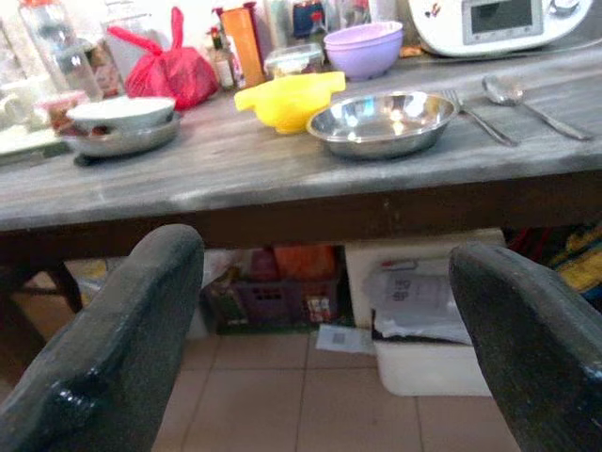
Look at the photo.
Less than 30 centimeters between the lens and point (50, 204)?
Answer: no
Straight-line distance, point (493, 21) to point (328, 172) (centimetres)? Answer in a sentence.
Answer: That's roughly 48.1 centimeters.
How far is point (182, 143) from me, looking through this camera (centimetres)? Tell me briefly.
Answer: 56.4 centimeters or so.
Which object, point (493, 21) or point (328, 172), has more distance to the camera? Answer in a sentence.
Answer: Point (493, 21) lies farther out.
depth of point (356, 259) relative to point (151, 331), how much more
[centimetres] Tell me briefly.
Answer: Close to 89.8 centimeters.
